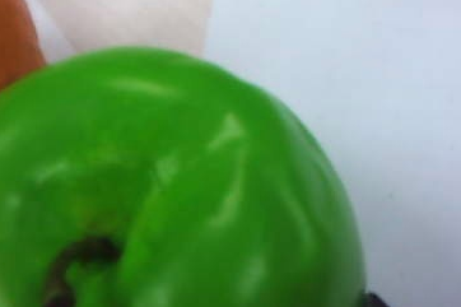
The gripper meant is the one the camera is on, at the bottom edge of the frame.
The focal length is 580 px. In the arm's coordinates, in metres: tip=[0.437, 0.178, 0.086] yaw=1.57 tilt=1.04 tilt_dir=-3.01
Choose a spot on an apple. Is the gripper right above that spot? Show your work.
Apple: pixel (127, 219)
Where the gripper would land: (131, 302)
Gap right in the image ≈ 0.004 m
Gap up in the image ≈ 0.009 m
Image right, in the arm's axes = (cos(yaw), sin(yaw)) = (cos(1.57), sin(1.57)) = (0.001, 1.000)
Image up, in the arm's axes = (-sin(yaw), cos(yaw)) = (-1.000, 0.001)
Move = gap right × image right + gap up × image up = 0.004 × (0.001, 1.000) + 0.009 × (-1.000, 0.001) = (-0.009, 0.004) m
Goal = tip + move = (0.437, 0.178) + (-0.009, 0.004) = (0.428, 0.182) m
Distance to move = √((-0.009)² + 0.004²) = 0.010 m
Lined up (within 0.02 m)? 0.010 < 0.02, so yes
